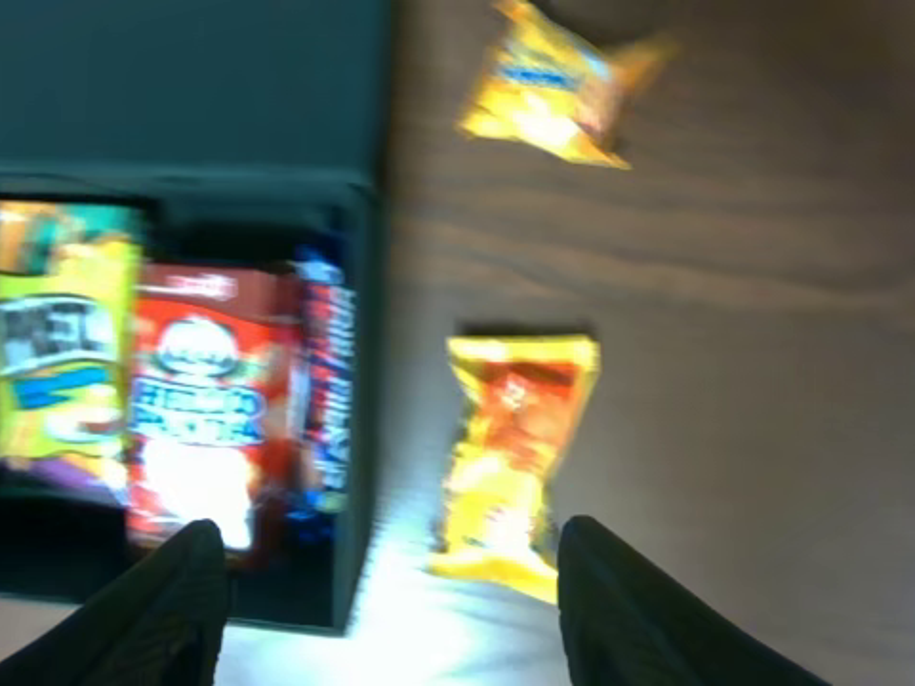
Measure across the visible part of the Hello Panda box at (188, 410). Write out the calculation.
Physical size ~ 7.2 cm
Opposite edges: (131, 407), (293, 416)
Apparent size = sqrt((293 - 131)**2 + (416 - 407)**2) = 162 px
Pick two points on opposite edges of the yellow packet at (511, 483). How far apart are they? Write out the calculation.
Physical size ~ 11.7 cm
Opposite edges: (503, 583), (524, 338)
Apparent size = sqrt((524 - 503)**2 + (583 - 338)**2) = 246 px
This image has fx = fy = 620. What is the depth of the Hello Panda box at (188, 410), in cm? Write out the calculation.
Distance from the camera = focal length * physical size / apparent size = 620 * 7.2 / 162 = 27.6 cm
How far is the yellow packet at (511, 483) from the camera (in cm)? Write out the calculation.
Distance from the camera = focal length * physical size / apparent size = 620 * 11.7 / 246 = 29.5 cm
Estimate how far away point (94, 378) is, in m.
0.292
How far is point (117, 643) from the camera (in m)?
0.063
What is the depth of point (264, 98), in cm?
23.7
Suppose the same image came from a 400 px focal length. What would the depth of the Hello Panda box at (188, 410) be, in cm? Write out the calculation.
Distance from the camera = focal length * physical size / apparent size = 400 * 7.2 / 162 = 17.8 cm
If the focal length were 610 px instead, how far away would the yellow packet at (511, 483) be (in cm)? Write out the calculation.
Distance from the camera = focal length * physical size / apparent size = 610 * 11.7 / 246 = 29.0 cm
